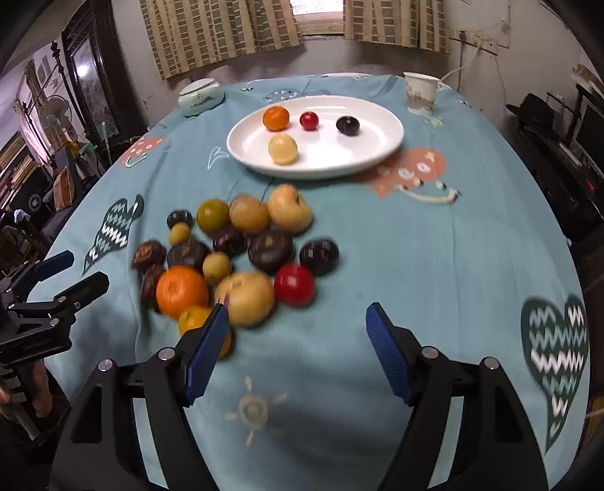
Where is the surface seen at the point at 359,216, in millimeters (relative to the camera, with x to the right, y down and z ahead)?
(59, -29, 217)

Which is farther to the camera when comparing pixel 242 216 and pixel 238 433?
pixel 242 216

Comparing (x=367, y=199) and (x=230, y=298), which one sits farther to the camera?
(x=367, y=199)

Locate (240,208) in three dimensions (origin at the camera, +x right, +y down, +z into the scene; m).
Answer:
(-0.054, -0.035, 0.206)

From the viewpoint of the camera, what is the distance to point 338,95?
1.468 feet

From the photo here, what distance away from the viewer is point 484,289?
0.15 metres

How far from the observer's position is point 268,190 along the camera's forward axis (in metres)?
0.26

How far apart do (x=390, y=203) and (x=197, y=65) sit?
1333 mm

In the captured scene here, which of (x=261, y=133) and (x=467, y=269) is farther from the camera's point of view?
(x=261, y=133)

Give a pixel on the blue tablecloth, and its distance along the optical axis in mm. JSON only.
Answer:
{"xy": [434, 264], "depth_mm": 177}

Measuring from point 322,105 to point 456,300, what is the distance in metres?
0.38

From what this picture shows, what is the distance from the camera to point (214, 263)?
187 mm

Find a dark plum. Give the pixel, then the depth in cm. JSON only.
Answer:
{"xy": [347, 125], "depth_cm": 29.9}

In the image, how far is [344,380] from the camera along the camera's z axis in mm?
138

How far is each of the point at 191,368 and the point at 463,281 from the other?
20.3 cm

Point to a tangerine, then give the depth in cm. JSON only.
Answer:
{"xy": [276, 118], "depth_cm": 33.0}

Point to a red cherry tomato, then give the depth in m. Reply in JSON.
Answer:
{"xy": [308, 121], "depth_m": 0.322}

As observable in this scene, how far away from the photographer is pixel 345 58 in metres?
0.83

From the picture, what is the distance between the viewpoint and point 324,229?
0.711 ft

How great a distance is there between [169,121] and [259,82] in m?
0.30

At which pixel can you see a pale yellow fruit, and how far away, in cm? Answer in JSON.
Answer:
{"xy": [282, 148], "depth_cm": 26.6}

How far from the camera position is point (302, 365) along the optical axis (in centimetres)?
14.9
